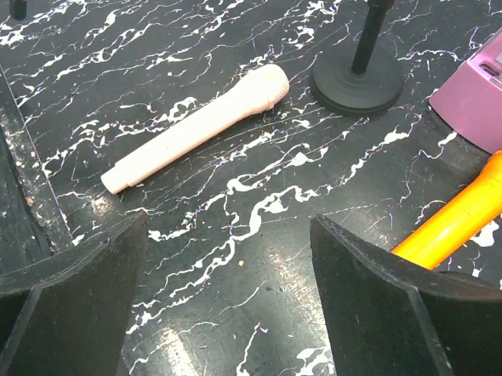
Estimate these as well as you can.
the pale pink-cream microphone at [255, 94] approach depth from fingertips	22.7 cm
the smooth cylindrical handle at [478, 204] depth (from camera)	29.3 cm
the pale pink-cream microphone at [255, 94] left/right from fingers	Right by 2.9 cm
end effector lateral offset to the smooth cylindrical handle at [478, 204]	Right by 22.2 cm
